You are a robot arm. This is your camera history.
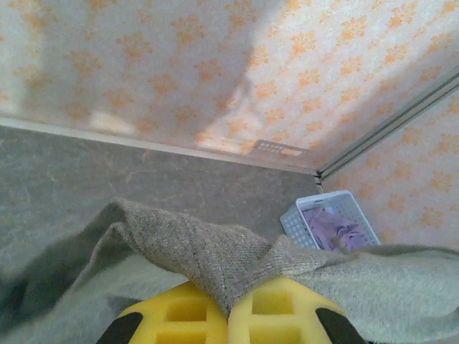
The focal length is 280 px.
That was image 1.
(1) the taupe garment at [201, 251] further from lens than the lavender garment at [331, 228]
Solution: no
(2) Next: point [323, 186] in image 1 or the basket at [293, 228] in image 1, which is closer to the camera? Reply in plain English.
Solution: The basket at [293, 228] in image 1 sits closer.
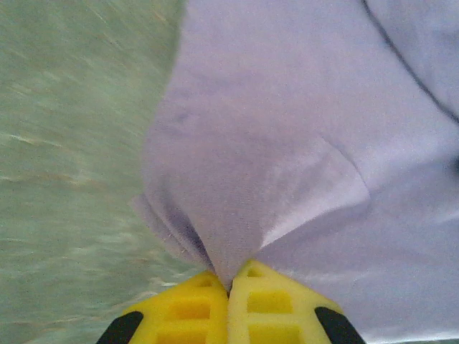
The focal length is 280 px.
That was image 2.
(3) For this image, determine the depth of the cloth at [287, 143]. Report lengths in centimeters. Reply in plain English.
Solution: Roughly 14.9 centimetres from the viewpoint.
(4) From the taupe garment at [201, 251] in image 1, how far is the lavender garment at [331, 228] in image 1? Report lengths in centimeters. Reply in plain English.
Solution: Roughly 77.7 centimetres in a straight line.
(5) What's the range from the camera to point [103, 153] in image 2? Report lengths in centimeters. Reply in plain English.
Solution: The depth is 14.4 centimetres.
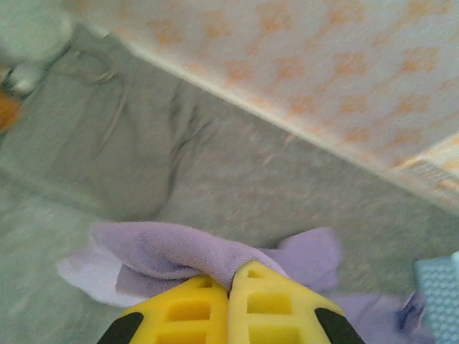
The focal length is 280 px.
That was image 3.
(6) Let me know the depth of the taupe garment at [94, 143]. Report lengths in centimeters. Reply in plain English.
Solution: Its depth is about 37.7 centimetres.
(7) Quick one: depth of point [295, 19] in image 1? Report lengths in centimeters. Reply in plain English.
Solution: It's 49.1 centimetres away.
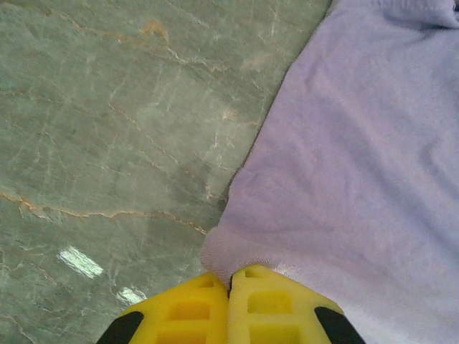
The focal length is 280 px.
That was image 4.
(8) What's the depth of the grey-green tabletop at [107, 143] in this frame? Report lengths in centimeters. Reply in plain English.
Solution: 19.4 centimetres from the camera.
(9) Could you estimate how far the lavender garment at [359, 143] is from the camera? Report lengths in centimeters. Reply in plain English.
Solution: It's about 22.0 centimetres away.
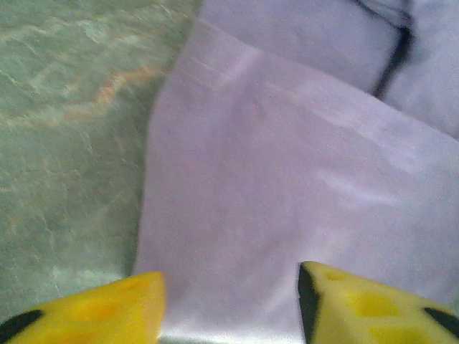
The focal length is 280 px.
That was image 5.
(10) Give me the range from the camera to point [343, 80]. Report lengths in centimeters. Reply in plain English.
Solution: About 17.9 centimetres.
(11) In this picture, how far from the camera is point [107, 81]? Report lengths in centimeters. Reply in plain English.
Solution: Approximately 14.0 centimetres.
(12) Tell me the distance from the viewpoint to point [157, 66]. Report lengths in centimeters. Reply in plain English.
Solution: The depth is 14.6 centimetres.
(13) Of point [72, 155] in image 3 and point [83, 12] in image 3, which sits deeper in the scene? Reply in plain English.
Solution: point [83, 12] in image 3
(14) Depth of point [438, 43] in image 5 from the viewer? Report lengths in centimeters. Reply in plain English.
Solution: The depth is 19.5 centimetres.
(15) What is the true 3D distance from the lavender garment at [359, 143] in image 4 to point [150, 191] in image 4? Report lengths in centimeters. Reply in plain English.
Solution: The distance is about 16.3 centimetres.
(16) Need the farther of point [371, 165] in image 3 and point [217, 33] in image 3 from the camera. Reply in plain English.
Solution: My answer is point [371, 165] in image 3.
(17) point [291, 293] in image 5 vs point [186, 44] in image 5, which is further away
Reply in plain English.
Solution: It's point [291, 293] in image 5.
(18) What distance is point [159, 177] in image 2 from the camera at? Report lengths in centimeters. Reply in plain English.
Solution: Somewhere near 14.1 centimetres.
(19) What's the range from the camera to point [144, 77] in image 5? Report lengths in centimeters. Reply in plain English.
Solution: Roughly 14.5 centimetres from the viewpoint.
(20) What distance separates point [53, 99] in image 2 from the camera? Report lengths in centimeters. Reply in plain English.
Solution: I'd say 14.1 centimetres.
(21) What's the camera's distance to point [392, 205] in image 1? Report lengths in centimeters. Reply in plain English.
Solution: Around 78.1 centimetres.
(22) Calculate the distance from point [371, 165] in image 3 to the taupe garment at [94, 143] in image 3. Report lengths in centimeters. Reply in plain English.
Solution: That's roughly 57.2 centimetres.
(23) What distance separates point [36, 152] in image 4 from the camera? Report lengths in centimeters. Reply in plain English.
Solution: I'd estimate 18.8 centimetres.
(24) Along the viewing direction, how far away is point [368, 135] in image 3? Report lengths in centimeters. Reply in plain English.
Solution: Its depth is about 58.1 centimetres.
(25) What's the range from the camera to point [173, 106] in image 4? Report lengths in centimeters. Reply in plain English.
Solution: Roughly 20.1 centimetres.
